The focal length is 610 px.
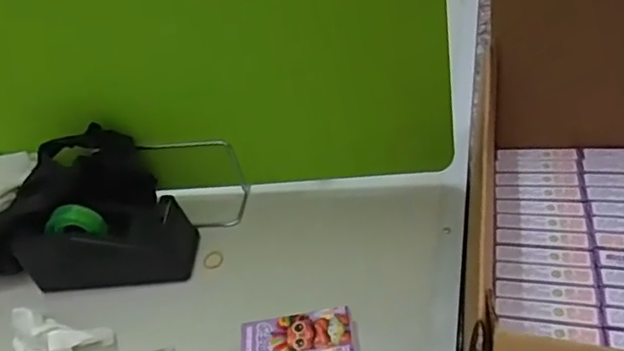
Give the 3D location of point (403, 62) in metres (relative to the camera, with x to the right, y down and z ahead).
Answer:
(0.082, -0.101, 0.537)

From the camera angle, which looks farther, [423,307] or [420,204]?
[420,204]

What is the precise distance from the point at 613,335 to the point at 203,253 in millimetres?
379

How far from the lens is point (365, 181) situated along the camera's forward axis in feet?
2.096

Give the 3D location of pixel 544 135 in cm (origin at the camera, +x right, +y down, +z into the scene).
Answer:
(26.6, -4.5, 68.6)

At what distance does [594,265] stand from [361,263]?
0.708 ft

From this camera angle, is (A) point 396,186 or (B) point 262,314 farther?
(A) point 396,186

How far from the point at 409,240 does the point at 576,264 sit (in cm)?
15.7

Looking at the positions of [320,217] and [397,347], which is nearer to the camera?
[397,347]

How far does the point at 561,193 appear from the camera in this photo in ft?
2.073

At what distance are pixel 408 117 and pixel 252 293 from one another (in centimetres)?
21.8

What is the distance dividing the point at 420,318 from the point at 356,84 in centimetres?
21.9

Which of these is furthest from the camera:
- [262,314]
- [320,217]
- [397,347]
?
[320,217]

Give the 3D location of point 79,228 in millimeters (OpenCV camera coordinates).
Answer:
(-213, 48, 566)

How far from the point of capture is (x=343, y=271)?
56.9 centimetres

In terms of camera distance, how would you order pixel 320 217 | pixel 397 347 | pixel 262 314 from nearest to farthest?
pixel 397 347
pixel 262 314
pixel 320 217

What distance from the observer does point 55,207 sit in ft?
1.842

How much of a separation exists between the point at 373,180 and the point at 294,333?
0.672 feet

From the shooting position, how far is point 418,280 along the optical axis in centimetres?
53.9

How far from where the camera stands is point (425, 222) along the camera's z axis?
0.582 m

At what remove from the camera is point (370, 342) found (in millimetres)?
512

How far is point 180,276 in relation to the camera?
1.898 ft

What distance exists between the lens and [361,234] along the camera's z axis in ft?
1.949
